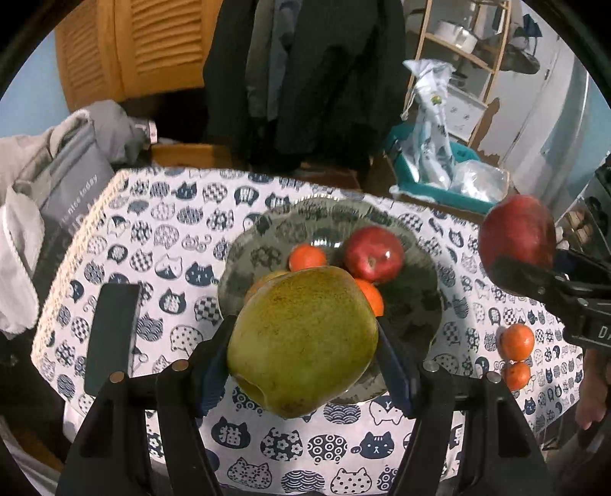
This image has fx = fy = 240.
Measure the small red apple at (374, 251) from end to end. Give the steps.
True size ~ 6.2 cm
Edges: (373, 282), (375, 226)
Apparent size = sqrt((375 - 373)**2 + (282 - 226)**2) = 56 px
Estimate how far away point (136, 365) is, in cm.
20.2
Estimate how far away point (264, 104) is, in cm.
43.9
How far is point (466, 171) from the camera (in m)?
0.477
